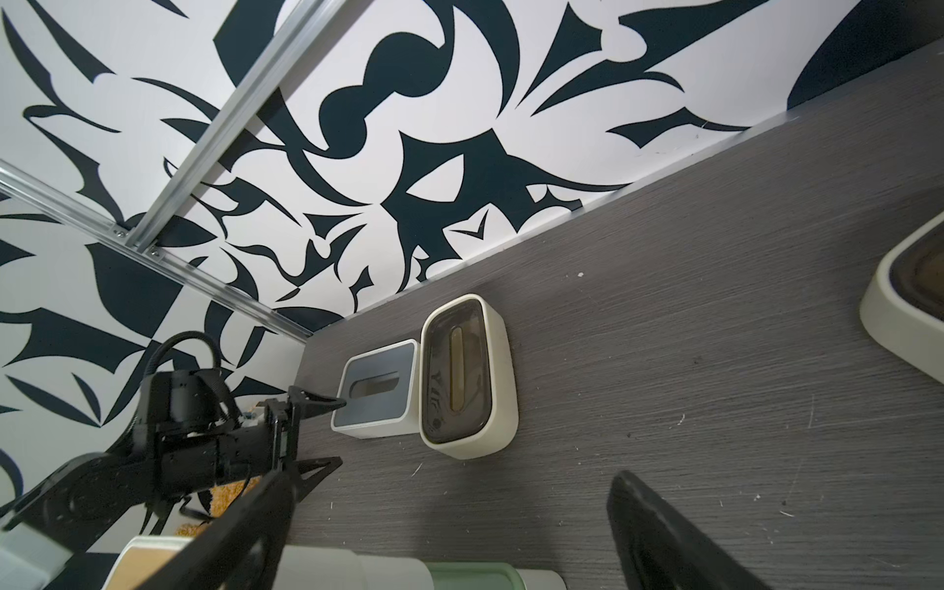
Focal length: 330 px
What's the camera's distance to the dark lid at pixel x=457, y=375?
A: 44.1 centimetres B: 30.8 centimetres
A: 44.1 centimetres
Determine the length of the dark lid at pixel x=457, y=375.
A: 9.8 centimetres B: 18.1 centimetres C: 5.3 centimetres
B: 18.1 centimetres
